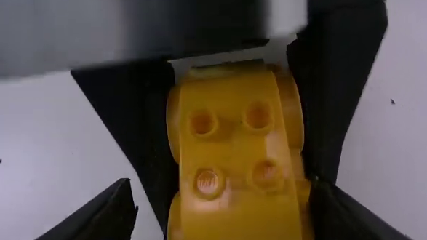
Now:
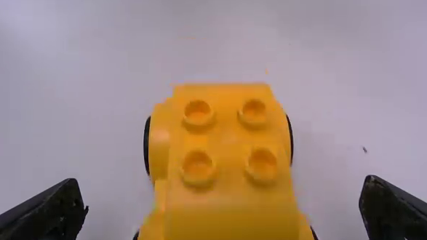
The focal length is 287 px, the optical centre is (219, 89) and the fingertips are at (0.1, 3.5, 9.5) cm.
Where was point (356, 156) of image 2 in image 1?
[383, 108]
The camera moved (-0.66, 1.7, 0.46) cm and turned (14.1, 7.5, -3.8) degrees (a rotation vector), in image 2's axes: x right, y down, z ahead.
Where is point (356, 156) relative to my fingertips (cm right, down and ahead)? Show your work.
Same point in image 1: (383, 108)
Lens distortion: small
With the camera's turn undone = (383, 108) rotated by (-14.1, -7.5, 3.8) degrees = (339, 188)
Disparity in y = 188 - 156 = 32 px
Pixels from centre = 188 - 89 = 99 px
Depth = (focal length × move down - pixels from centre × move ahead) / disparity = (287 × 1.7 - 99 × 0.46) / 32 = (487.9 - 45.54) / 32 = 442.36 / 32 = 13.8 cm
Right of the camera = (x - centre x) × depth / focal length = (356 - 219) × 13.8 / 287 = 6.6 cm
Down from the camera = (y - centre y) × depth / focal length = (156 - 89) × 13.8 / 287 = 3.2 cm
From the fingertips = (right, down, depth) - fingertips = (6.6, 3.2, 13.8) - (0.1, 3.5, 9.5) = (6.5, -0.3, 4.3) cm
Between the fingers? no
